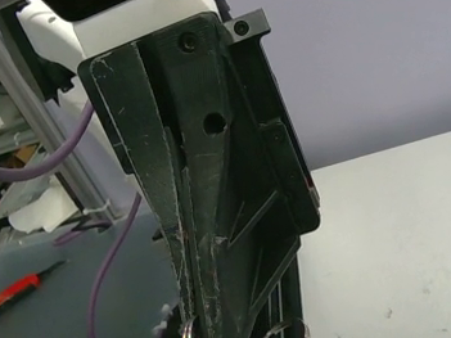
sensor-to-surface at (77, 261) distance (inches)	32
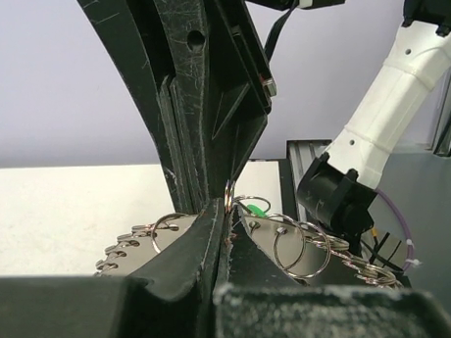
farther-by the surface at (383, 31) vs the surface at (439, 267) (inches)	5
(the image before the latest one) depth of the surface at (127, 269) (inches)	30
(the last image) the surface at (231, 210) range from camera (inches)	5
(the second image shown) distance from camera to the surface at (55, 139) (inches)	32
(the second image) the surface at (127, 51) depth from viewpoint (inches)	7
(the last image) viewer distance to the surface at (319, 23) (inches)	26
